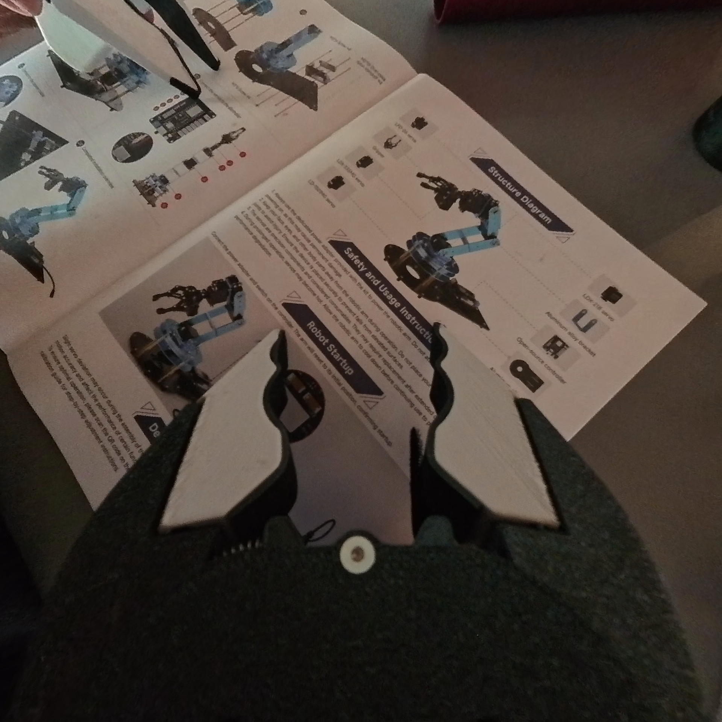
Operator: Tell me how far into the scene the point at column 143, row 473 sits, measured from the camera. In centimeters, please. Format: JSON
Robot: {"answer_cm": 6.9}
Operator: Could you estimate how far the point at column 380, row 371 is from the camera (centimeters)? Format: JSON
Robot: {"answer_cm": 14.9}
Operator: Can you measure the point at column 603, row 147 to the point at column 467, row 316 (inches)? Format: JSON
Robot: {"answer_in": 5.3}
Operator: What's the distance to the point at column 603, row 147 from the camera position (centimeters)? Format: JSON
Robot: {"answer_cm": 17.6}
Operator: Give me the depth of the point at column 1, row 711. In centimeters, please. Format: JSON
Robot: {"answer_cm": 11.4}
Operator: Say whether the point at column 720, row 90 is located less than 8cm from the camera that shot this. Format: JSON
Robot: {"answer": false}
